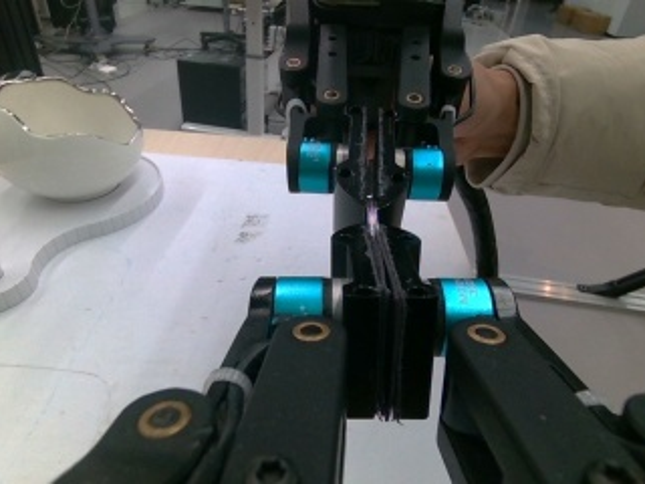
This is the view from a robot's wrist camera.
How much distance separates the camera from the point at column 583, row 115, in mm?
262mm

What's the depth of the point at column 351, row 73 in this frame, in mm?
167mm

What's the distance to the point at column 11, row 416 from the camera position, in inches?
10.2in

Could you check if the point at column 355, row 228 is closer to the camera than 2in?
No

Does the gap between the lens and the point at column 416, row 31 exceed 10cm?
Yes

